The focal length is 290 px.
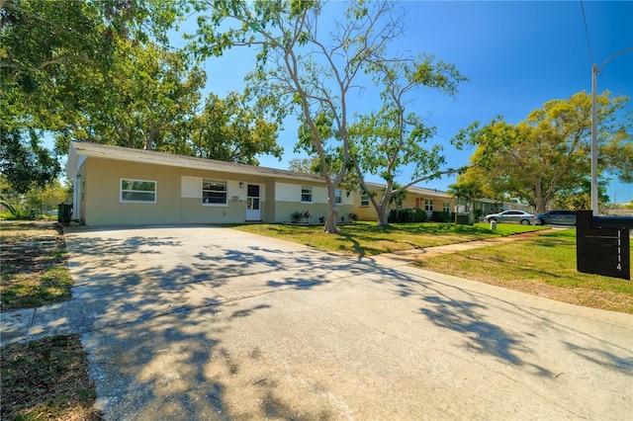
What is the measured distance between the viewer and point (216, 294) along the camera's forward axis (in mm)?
4512

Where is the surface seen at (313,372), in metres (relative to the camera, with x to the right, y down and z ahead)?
(-0.03, 1.39, 2.53)

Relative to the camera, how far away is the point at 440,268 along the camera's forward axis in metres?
7.02

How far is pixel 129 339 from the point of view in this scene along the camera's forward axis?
9.70 feet

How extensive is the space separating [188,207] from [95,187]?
418 centimetres

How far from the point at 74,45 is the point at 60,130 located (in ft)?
59.6

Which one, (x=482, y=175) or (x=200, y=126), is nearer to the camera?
(x=200, y=126)

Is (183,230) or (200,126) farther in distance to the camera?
(200,126)

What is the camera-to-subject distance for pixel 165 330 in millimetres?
3191

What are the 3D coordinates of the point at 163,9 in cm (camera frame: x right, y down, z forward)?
(-481, -633, 926)

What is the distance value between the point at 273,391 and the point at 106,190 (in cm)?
1469

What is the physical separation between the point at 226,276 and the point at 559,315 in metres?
5.32

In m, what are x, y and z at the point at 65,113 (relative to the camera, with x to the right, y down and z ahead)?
(-9.91, -3.85, 11.62)

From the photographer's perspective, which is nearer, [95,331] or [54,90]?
[95,331]

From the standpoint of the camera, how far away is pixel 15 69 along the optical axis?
322 inches

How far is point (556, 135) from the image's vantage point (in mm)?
30578

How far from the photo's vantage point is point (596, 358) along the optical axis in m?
3.00

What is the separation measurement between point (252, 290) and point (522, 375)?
362 cm

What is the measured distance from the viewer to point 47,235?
9820 mm

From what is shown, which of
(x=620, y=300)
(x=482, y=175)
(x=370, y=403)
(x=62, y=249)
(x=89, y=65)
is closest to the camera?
(x=370, y=403)

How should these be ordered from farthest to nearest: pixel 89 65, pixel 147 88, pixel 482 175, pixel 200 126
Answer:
1. pixel 482 175
2. pixel 200 126
3. pixel 147 88
4. pixel 89 65

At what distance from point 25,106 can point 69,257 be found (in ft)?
29.5

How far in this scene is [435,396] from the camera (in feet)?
7.39
